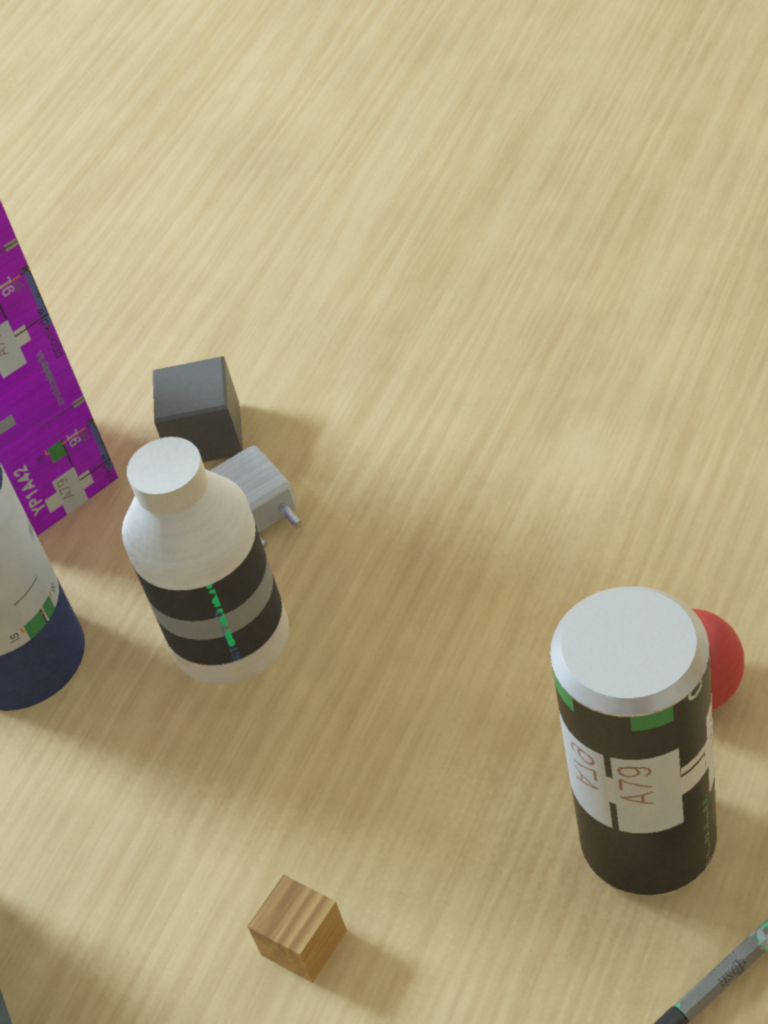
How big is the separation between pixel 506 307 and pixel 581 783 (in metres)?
0.333

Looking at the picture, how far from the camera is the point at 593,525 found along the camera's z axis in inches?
31.48

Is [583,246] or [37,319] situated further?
[583,246]

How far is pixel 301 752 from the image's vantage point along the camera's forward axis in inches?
29.42

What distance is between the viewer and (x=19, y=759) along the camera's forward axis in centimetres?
76.9

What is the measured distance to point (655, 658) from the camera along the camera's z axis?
1.927 feet

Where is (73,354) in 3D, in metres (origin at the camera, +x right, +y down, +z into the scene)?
(-0.163, -0.083, 0.930)

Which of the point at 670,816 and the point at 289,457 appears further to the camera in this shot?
the point at 289,457

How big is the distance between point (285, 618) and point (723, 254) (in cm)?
30.2

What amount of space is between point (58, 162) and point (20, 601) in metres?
0.385

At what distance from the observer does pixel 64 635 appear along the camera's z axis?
0.779 metres

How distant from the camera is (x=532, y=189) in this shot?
37.57 inches

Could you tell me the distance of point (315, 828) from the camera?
0.723m

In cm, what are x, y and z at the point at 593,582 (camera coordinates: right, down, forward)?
(9.2, 3.1, 77.9)

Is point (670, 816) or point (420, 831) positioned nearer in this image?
point (670, 816)

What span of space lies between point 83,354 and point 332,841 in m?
0.332

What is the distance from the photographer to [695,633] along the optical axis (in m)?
0.591
